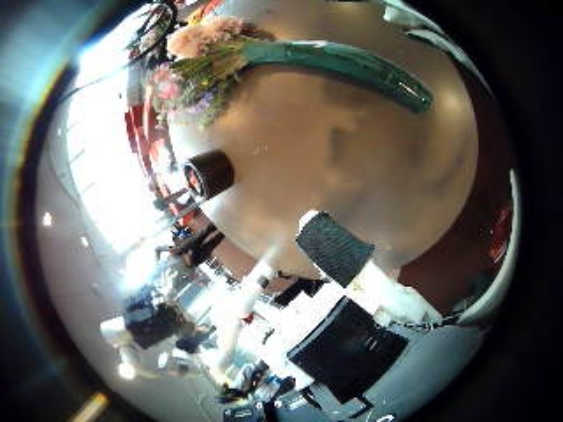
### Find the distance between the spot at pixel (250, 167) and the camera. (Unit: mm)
I'd say 297 millimeters.

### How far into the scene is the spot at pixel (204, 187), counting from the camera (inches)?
Maybe 10.9 inches.

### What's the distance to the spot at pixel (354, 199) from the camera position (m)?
Maybe 0.212 meters.

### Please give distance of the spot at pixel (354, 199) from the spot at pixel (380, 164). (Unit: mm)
Best guess: 74 millimeters.

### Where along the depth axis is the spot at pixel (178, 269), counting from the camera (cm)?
Its depth is about 121.6 centimeters.

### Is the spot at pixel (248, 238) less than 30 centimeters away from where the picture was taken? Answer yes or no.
No

